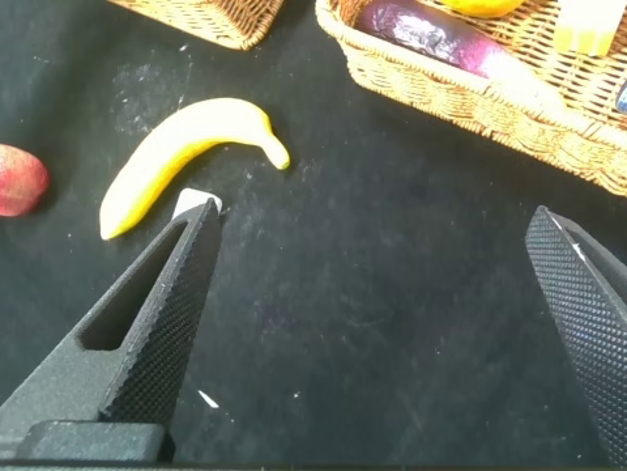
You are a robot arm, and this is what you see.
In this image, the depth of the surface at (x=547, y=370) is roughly 9 in.
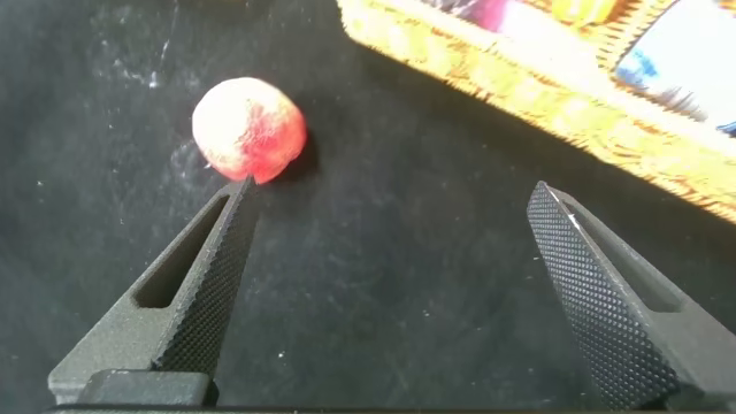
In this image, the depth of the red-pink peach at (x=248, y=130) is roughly 9 in.
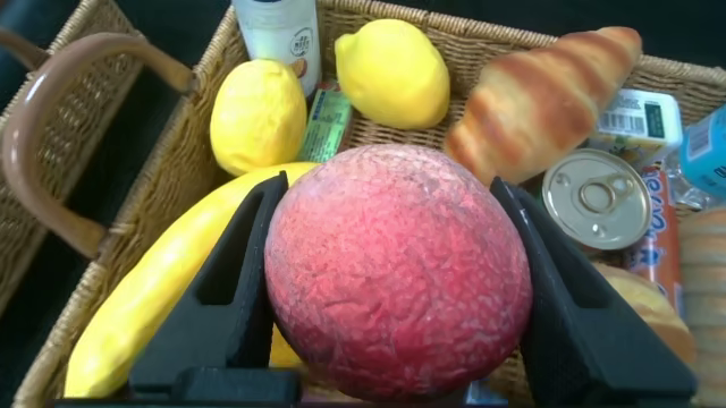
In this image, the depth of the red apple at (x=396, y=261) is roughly 3 in.
